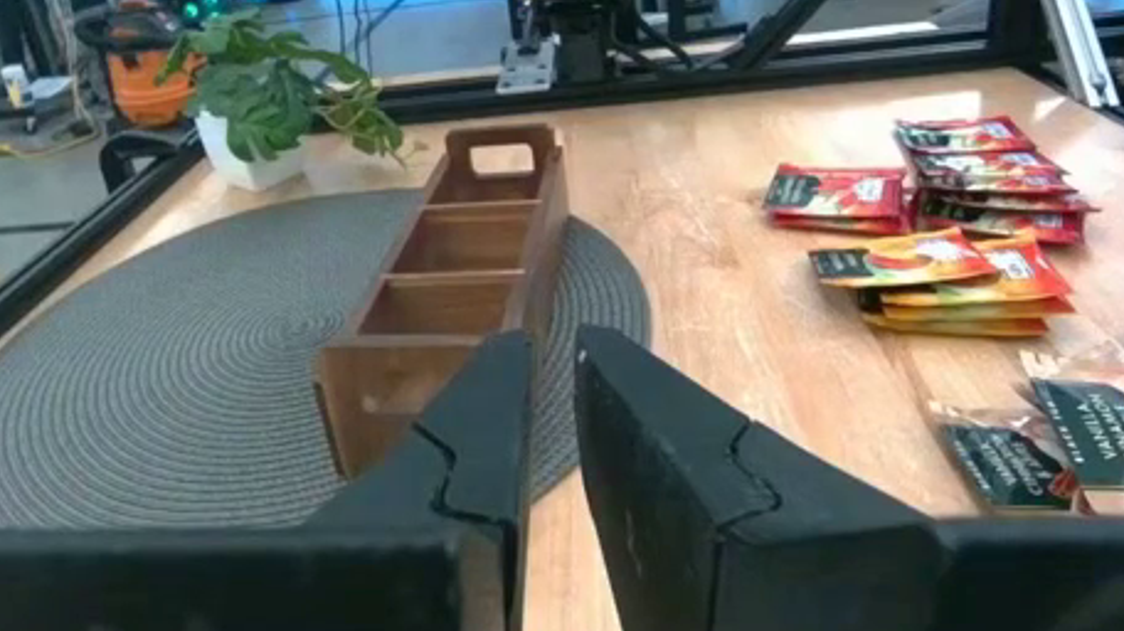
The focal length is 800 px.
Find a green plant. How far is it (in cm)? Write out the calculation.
Pixel: (267, 89)
Edges: (172, 50), (392, 154)
Size in the image = √((392 - 172)² + (154 - 50)²) = 243 px
Actual size ≈ 19.0 cm
Distance from the camera = focal length × actual size / size in the image = 800 × 19.0 / 243 = 62.6 cm
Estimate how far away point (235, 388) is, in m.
0.41
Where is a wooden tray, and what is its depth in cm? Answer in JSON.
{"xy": [442, 289], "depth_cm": 37.8}
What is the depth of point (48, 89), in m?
4.49
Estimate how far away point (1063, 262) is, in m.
0.40
